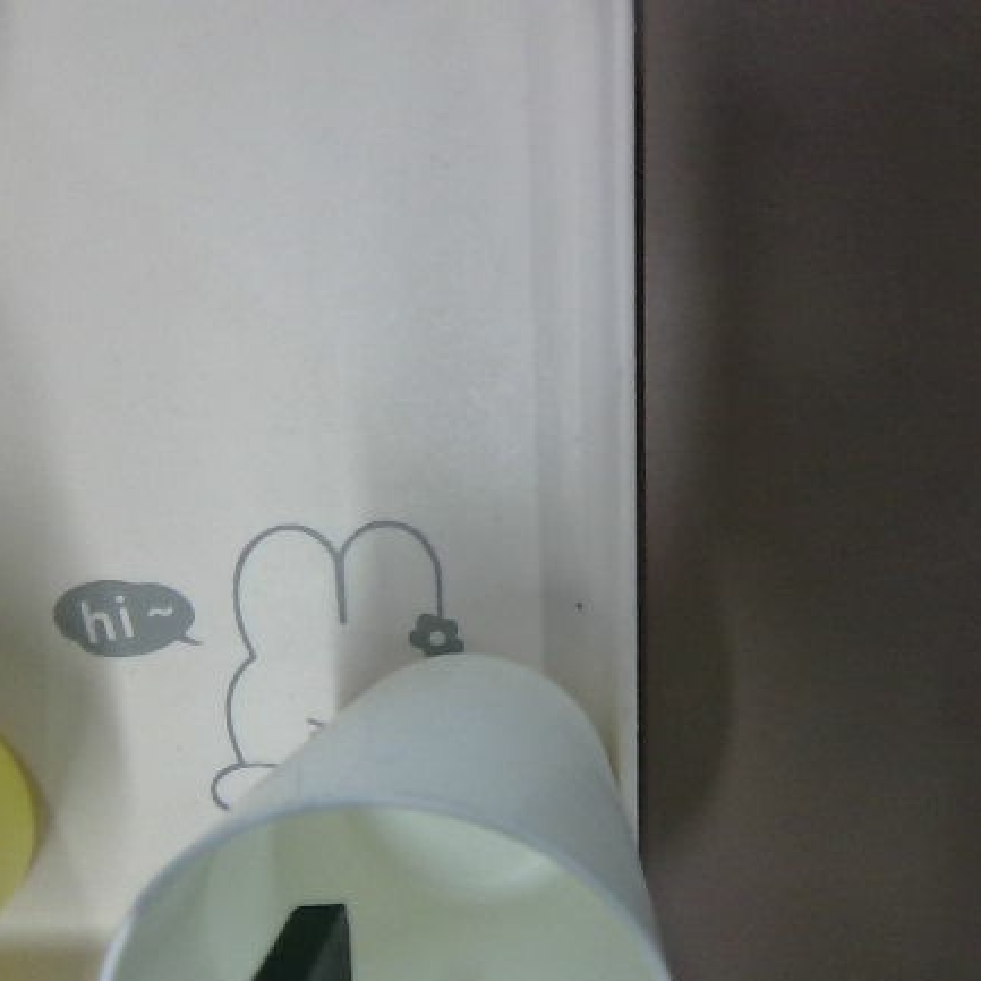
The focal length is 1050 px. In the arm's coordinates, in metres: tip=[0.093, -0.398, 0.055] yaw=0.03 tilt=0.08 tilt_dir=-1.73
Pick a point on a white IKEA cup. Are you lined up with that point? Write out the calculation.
White IKEA cup: pixel (449, 809)
Going straight down, the gripper lands at: (680, 924)
Error right in the image ≈ -0.031 m
Error up in the image ≈ 0.028 m
Image right, in the arm's axes = (cos(yaw), sin(yaw)) = (cos(0.03), sin(0.03)) = (1.000, 0.030)
Image up, in the arm's axes = (-sin(yaw), cos(yaw)) = (-0.030, 1.000)
Move = error right * image right + error up * image up = -0.031 * (1.000, 0.030) + 0.028 * (-0.030, 1.000) = (-0.032, 0.027) m
Goal = tip + move = (0.093, -0.398) + (-0.032, 0.027) = (0.061, -0.371) m
Length of the move = sqrt((-0.032)^2 + 0.027^2) = 0.042 m
Lined up (within 0.02 m)? 0.042 >= 0.02, so no
